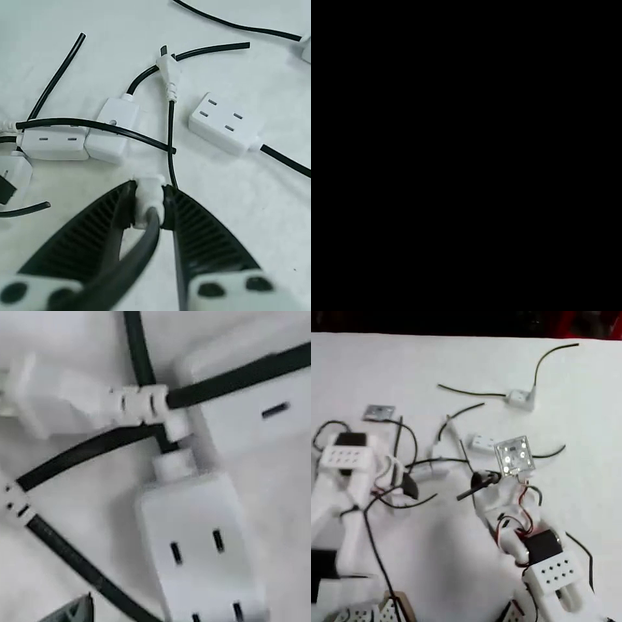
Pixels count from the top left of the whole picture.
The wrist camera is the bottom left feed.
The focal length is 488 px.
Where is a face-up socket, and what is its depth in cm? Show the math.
Pixel: (202, 555)
Opposite edges: (154, 569), (248, 542)
Size in pixels = √((248 − 154)² + (569 − 542)²) = 98 px
Actual size ≈ 2.5 cm
Depth = focal length × actual size ÷ size in pixels = 488 × 2.5 ÷ 98 = 12.4 cm
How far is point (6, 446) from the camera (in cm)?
13.0
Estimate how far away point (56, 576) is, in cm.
14.9
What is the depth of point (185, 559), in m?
0.127
